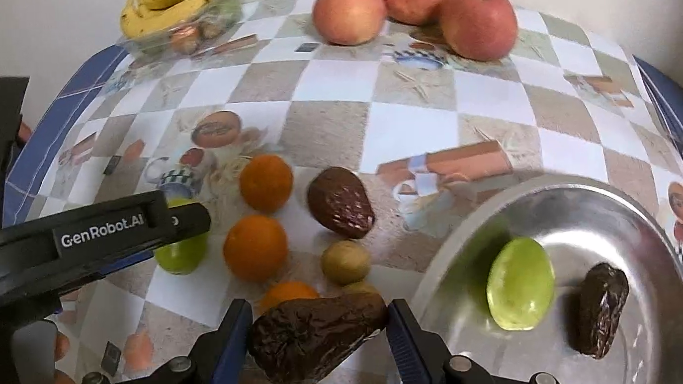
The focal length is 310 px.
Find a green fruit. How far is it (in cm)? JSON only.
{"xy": [520, 284], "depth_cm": 12.2}
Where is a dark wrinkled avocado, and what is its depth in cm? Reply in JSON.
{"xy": [313, 341], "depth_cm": 10.2}
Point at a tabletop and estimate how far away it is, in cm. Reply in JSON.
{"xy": [417, 125], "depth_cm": 20.2}
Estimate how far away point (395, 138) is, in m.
0.203
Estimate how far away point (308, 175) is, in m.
0.210
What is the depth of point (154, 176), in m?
0.248
